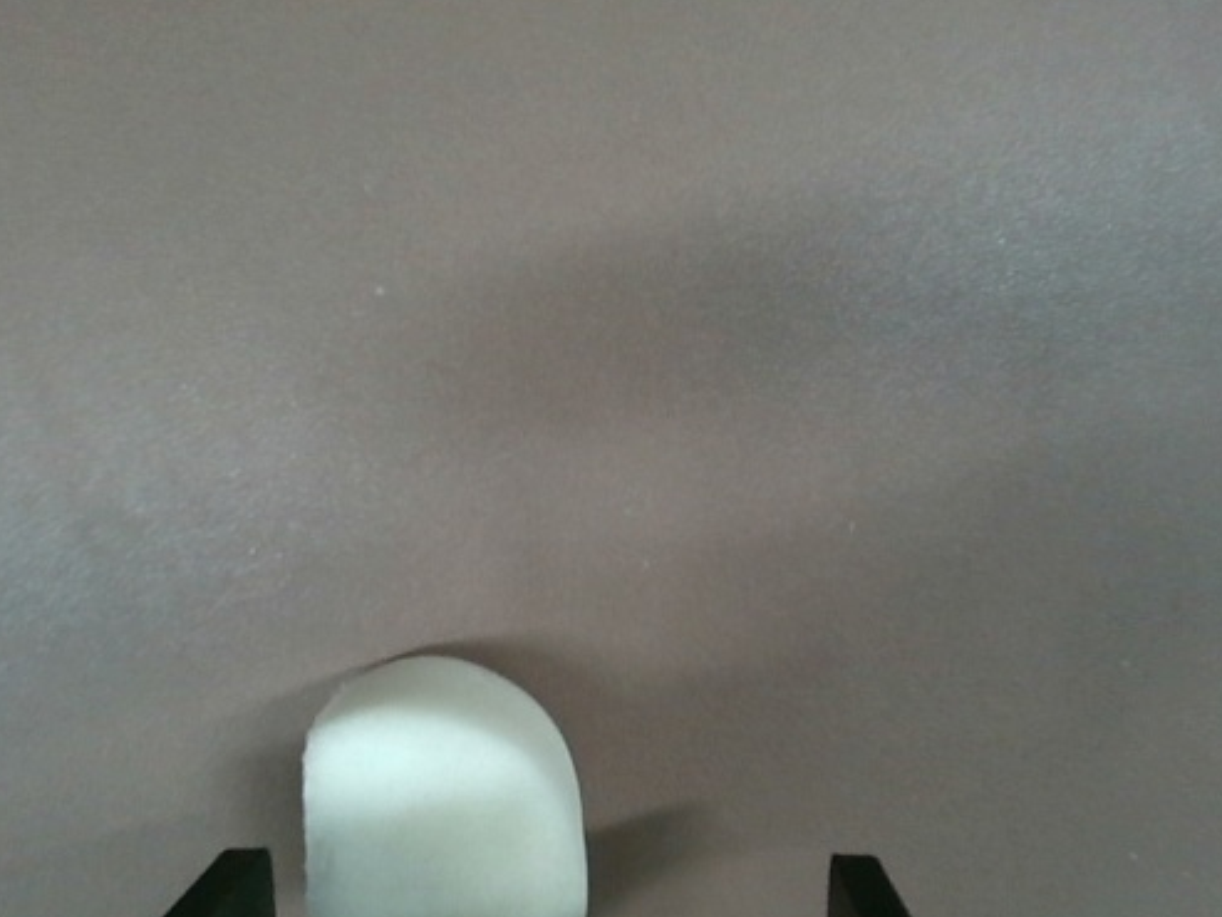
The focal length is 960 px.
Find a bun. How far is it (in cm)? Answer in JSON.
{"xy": [444, 876], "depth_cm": 14.5}
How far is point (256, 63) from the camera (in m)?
0.157
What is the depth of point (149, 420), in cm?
16.4
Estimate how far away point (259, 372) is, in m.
0.164
